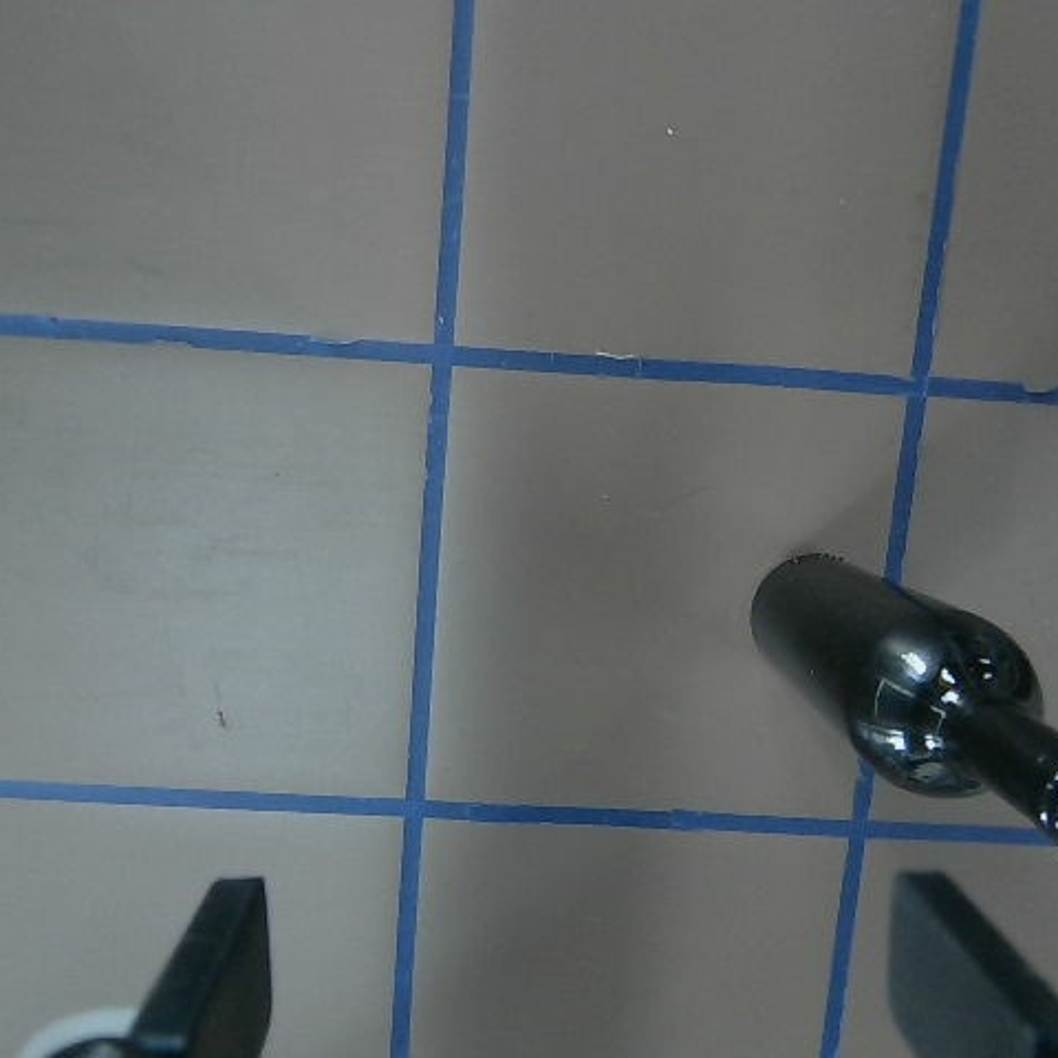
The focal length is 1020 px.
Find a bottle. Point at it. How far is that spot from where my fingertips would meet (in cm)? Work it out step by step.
Where the fingertips would meet: at (571, 898), depth ~ 16.0 cm
Bottle: at (931, 688), depth ~ 36.3 cm
Ahead = object depth - fingertip depth = 36.3 - 16.0 = 20.3 cm
Right of the fingertips ~ 14.3 cm
Down from the fingertips ~ -0.1 cm
Total distance = sqrt(ahead**2 + right**2 + down**2) = sqrt(20.3**2 + 14.3**2 + (-0.1)**2) = 24.8 cm
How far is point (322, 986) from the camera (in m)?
0.555
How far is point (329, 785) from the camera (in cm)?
53.7
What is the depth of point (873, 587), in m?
0.441
